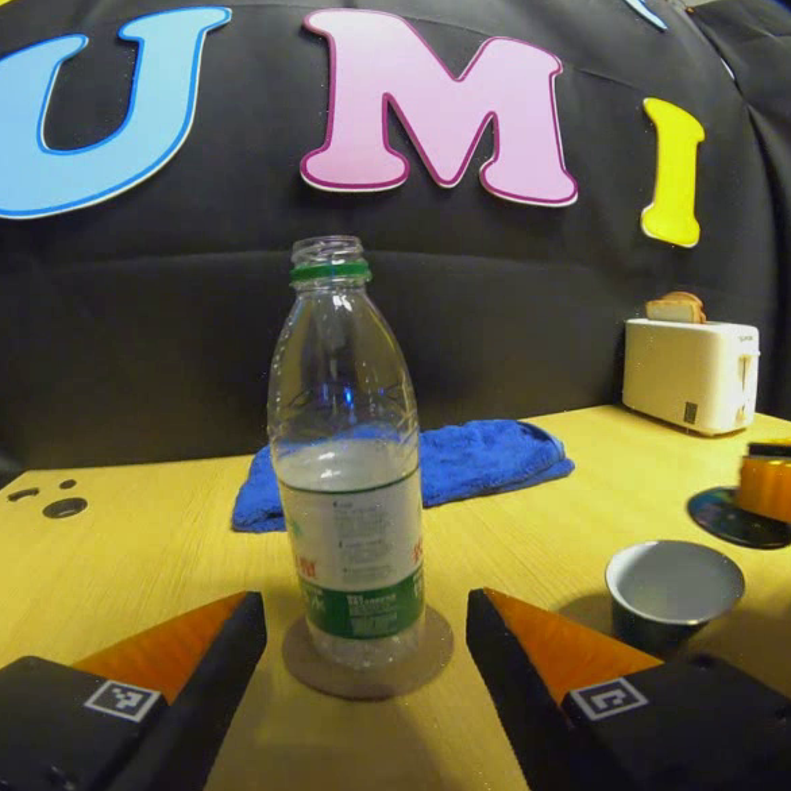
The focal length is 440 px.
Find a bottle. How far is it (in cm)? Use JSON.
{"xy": [344, 417], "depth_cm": 14.2}
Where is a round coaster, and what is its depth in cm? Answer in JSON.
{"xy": [357, 685], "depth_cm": 15.5}
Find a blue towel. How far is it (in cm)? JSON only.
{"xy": [489, 455], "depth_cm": 41.8}
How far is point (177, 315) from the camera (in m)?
0.404
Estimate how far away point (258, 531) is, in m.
0.328
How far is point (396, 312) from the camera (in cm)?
46.1
